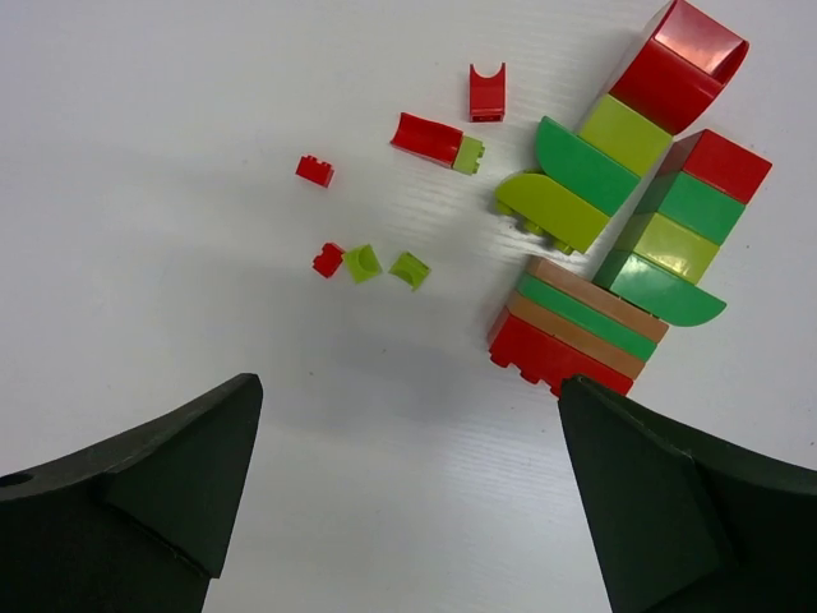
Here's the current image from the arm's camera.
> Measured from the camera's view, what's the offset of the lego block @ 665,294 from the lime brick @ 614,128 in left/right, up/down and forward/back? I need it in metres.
Right by 0.028 m / down by 0.066 m / forward by 0.016 m
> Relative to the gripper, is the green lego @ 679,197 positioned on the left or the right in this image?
Right
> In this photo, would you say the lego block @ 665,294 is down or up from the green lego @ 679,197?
Down
